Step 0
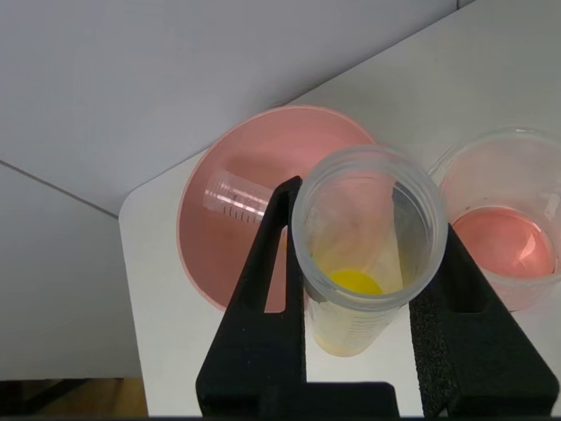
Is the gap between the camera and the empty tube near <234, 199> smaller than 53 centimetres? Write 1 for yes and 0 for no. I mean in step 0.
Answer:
1
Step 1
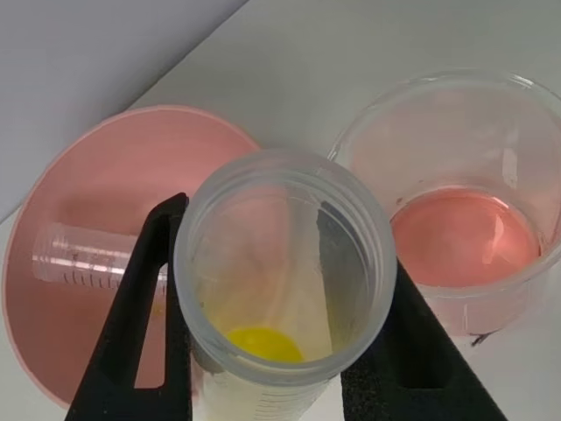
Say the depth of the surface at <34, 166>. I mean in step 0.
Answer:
34.2 centimetres
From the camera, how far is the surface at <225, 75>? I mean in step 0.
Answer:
33.1 centimetres
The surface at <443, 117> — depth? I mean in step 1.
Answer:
21.6 centimetres
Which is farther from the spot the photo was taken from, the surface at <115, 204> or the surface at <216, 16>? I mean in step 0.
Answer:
The surface at <115, 204>
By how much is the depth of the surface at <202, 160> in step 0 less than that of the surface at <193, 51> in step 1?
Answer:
8.5 centimetres
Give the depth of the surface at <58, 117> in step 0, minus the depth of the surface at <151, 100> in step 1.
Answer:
-6.1 centimetres
